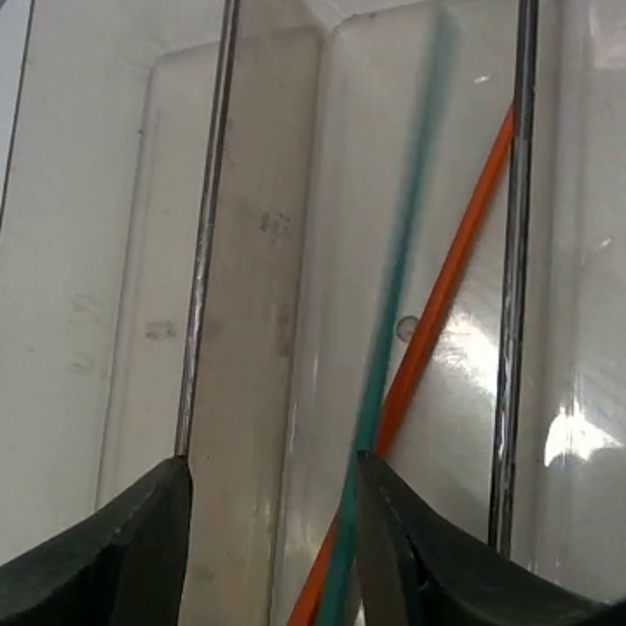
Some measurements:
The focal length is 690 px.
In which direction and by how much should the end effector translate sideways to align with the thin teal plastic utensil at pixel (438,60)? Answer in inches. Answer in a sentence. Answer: I need to move sideways to line up with the thin teal plastic utensil, and the move is 2.1 in to the right.
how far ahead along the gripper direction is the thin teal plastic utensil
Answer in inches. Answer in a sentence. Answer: To be level with the thin teal plastic utensil, the gripper must still advance 5.6 in.
